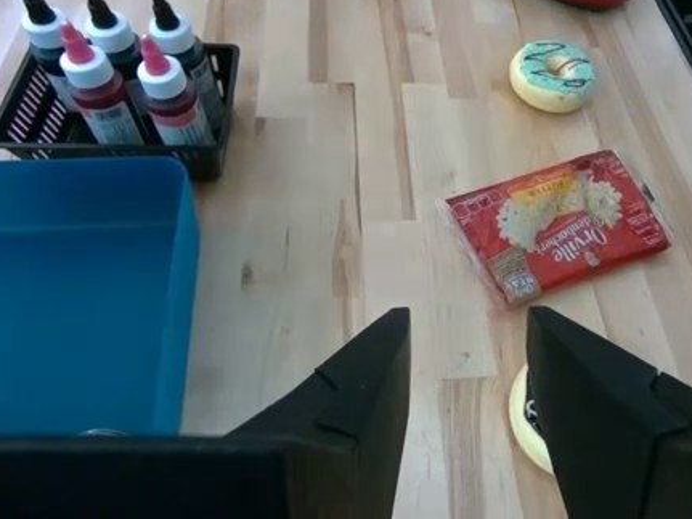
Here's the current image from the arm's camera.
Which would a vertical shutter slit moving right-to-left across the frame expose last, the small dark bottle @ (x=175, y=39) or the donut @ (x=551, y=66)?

the small dark bottle

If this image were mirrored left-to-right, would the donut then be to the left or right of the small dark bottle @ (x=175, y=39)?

left

